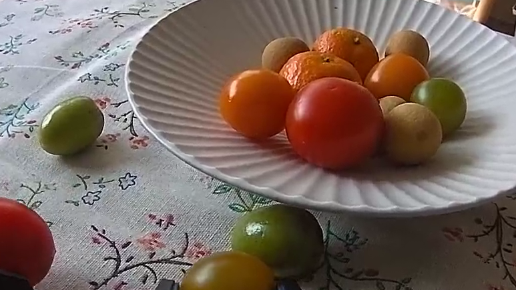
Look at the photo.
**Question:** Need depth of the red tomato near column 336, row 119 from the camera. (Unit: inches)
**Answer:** 7.2 inches

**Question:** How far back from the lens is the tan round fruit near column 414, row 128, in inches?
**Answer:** 7.4 inches

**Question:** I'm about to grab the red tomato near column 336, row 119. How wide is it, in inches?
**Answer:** 1.5 inches

